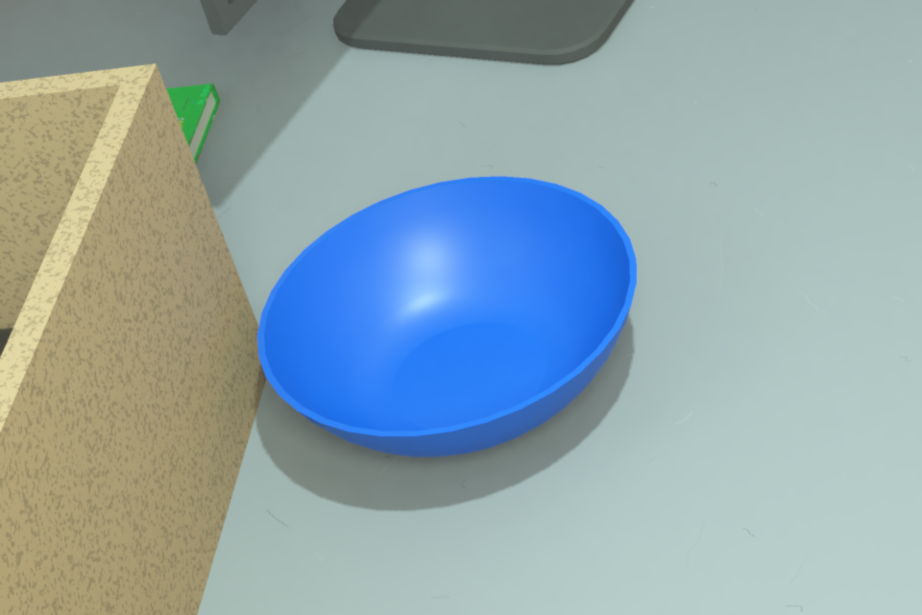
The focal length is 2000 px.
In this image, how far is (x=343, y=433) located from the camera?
0.82 metres

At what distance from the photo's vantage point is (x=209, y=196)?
1.05 m

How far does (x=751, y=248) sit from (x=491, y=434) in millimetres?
183

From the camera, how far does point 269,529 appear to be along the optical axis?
0.85m

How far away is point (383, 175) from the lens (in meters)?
1.03

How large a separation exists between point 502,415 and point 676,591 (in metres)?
0.10

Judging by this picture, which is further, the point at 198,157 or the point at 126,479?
the point at 198,157

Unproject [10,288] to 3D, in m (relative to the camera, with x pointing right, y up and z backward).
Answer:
(-0.206, 0.009, -0.914)

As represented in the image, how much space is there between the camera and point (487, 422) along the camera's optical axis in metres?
0.80

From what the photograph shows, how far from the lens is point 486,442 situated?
81.8cm

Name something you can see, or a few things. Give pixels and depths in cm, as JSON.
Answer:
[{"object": "bowl", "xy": [449, 314], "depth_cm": 92.7}]

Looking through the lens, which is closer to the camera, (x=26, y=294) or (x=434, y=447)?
(x=434, y=447)

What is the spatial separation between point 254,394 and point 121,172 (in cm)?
16.0

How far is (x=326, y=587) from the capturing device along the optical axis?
0.82 metres

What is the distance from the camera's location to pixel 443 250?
3.058ft

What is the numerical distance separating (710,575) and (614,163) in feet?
0.91

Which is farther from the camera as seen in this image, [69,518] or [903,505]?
[903,505]

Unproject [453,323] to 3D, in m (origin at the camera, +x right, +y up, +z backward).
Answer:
(-0.003, -0.007, -0.923)
